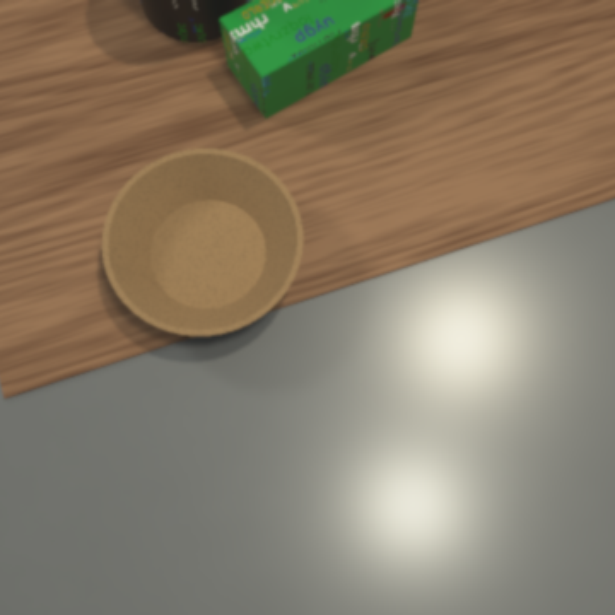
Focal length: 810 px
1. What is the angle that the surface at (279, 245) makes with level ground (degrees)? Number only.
51
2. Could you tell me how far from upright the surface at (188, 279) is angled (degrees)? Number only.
90
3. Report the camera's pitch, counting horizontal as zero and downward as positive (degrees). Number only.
74
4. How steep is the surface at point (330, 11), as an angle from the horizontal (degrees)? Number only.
0
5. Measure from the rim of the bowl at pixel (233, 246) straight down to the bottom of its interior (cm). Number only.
2.4
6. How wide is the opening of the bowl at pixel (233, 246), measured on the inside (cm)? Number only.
10.7
